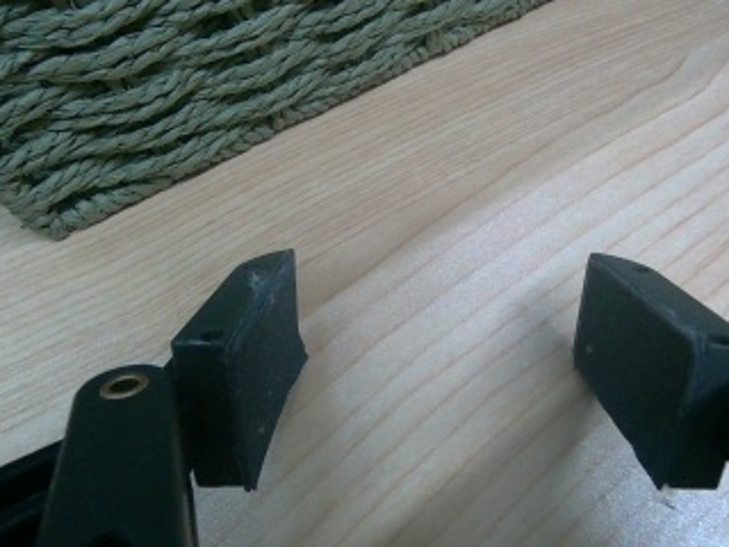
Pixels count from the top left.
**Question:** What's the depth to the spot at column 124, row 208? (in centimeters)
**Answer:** 12.8 centimeters

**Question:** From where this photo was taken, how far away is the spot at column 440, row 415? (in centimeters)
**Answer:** 10.0 centimeters

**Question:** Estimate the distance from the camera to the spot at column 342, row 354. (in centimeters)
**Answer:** 10.7 centimeters

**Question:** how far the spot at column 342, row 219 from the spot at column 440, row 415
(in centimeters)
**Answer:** 5.3 centimeters

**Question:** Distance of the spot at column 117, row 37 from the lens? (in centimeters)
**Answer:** 9.6 centimeters

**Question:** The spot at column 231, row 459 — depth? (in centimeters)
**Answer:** 7.0 centimeters

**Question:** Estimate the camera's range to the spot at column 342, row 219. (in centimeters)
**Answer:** 12.4 centimeters

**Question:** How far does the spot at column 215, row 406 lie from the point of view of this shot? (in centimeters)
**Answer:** 6.7 centimeters

